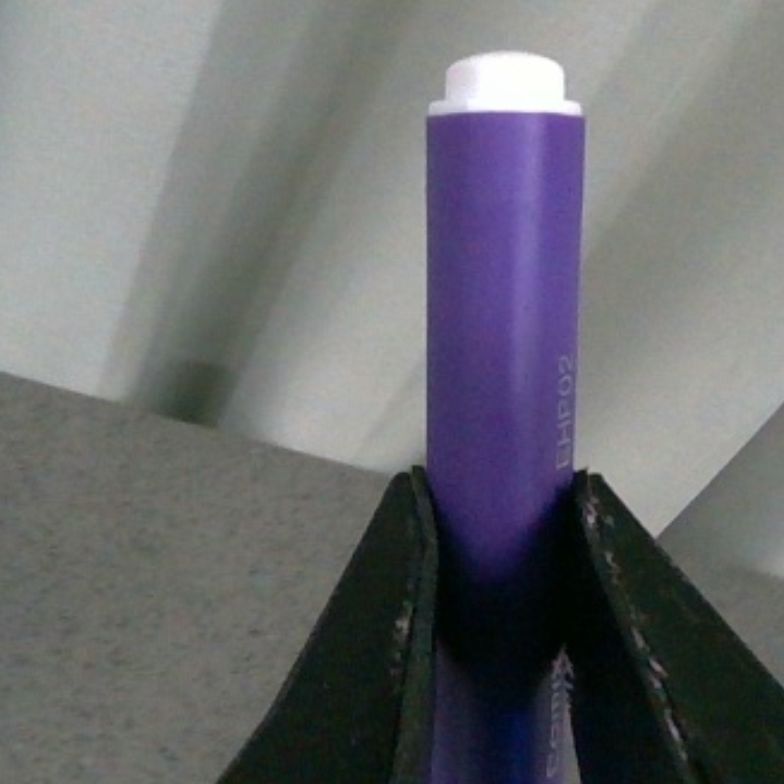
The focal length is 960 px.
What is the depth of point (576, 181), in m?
0.09
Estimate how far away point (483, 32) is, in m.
0.34
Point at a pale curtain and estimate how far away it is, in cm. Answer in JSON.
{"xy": [118, 10], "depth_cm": 31.6}
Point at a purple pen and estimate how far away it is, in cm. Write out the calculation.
Pixel: (504, 300)
Edges: (426, 462), (570, 463)
Size in the image = sqrt((570 - 426)**2 + (463 - 462)**2) = 144 px
Real size ~ 1.4 cm
Distance from the camera = focal length * real size / size in the image = 960 * 1.4 / 144 = 9.3 cm
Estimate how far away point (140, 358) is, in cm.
43.0
